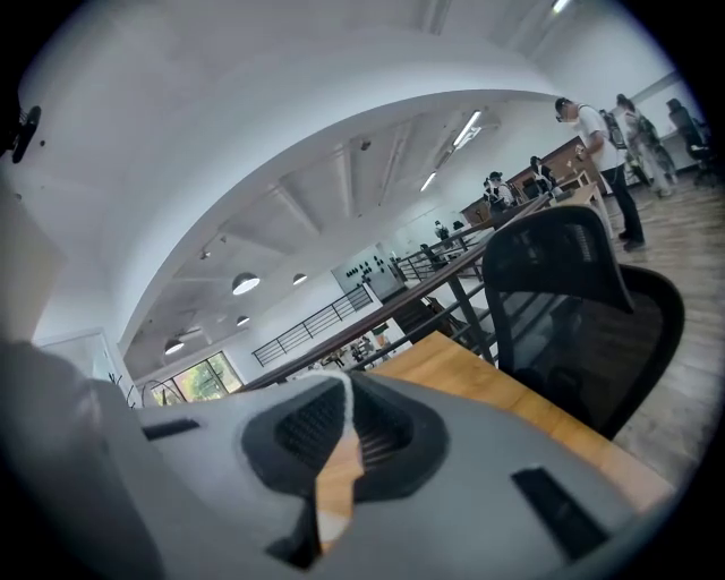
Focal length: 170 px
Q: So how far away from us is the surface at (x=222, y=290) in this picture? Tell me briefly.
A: Maybe 4.77 m.
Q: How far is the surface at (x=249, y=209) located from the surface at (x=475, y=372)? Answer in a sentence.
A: I get 4.02 m.
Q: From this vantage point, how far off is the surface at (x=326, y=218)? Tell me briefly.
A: 5.27 m.
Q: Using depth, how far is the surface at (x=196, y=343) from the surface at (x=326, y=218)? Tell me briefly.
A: Close to 5.73 m.
